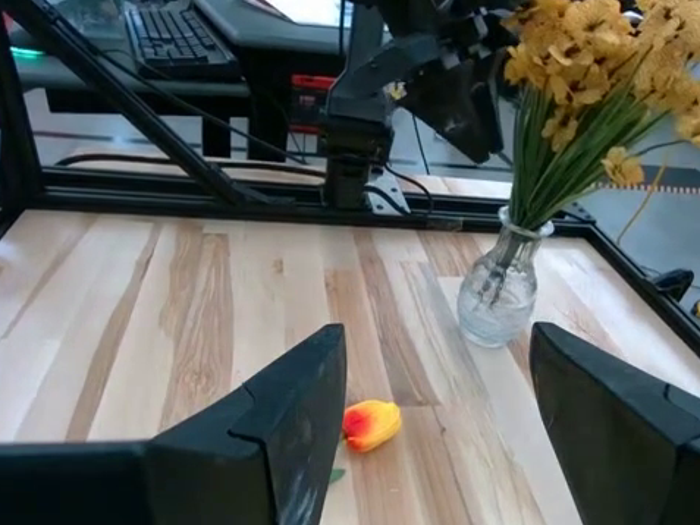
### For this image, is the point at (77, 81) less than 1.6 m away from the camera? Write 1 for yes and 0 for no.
1

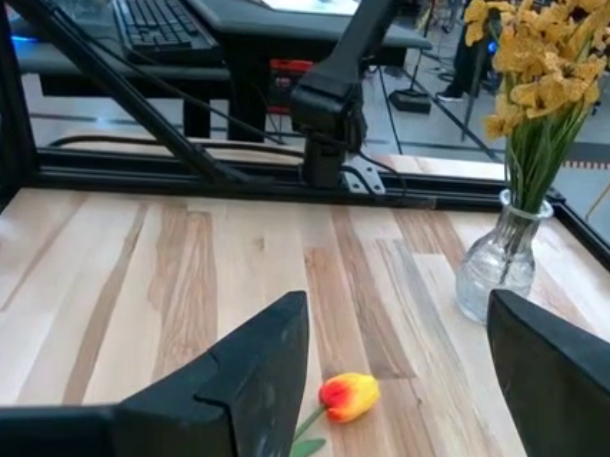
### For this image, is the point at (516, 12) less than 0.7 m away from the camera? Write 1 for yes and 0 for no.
1

